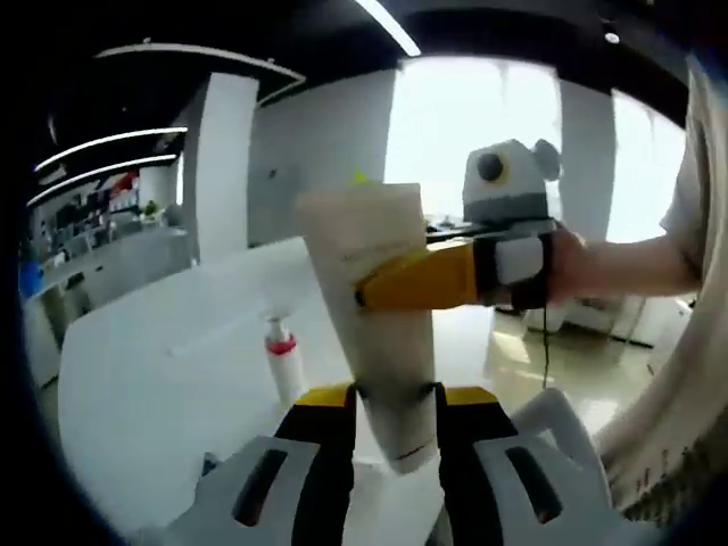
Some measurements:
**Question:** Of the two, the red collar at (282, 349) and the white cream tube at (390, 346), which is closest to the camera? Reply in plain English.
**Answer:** It's the white cream tube.

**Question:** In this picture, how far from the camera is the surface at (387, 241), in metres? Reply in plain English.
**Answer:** It's 0.087 metres away.

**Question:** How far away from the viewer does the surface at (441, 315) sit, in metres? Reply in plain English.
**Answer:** That's 0.644 metres.

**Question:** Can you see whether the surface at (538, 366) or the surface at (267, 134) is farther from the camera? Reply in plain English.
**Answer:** That would be the surface at (267, 134).

